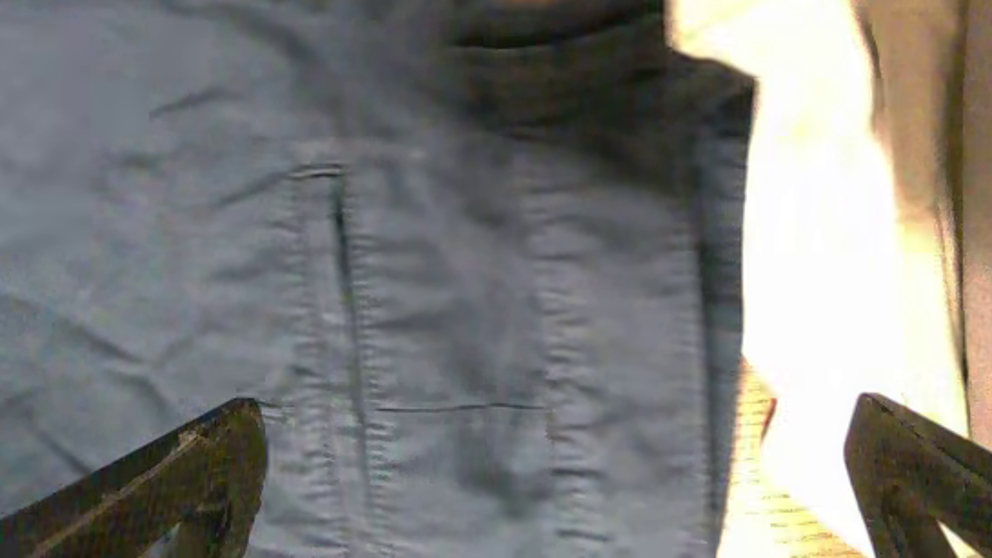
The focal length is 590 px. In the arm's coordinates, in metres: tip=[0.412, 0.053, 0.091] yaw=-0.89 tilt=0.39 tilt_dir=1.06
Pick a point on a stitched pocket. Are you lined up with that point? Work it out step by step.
Stitched pocket: pixel (338, 286)
Where the gripper would land: (596, 322)
Gap right in the image ≈ -0.088 m
Gap up in the image ≈ 0.008 m
Image right, in the arm's axes = (cos(yaw), sin(yaw)) = (cos(-0.89), sin(-0.89)) = (0.629, -0.777)
Image up, in the arm's axes = (-sin(yaw), cos(yaw)) = (0.777, 0.629)
Move = gap right * image right + gap up * image up = -0.088 * (0.629, -0.777) + 0.008 * (0.777, 0.629) = (-0.049, 0.073) m
Target = tip + move = (0.412, 0.053) + (-0.049, 0.073) = (0.363, 0.126) m
Length of the move = sqrt((-0.049)^2 + 0.073^2) = 0.088 m
Lined up (within 0.02 m)? 0.088 >= 0.02, so no
